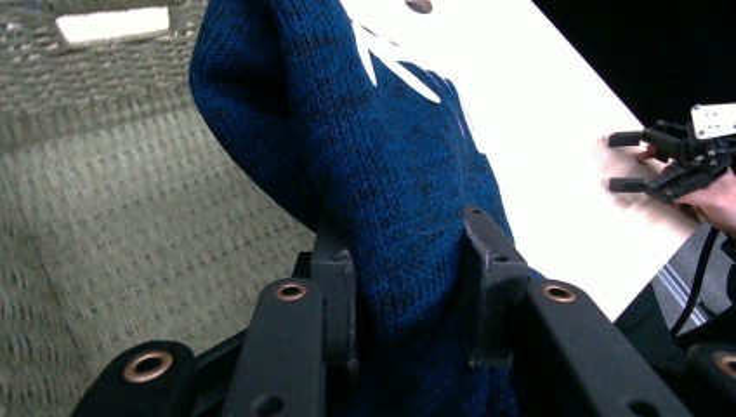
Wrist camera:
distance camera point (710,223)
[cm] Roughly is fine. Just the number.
52
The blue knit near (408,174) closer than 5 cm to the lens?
No.
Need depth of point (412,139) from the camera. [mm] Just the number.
95
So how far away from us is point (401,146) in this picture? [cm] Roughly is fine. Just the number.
9
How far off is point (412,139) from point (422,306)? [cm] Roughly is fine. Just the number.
4
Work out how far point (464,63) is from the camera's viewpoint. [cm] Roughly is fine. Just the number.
56
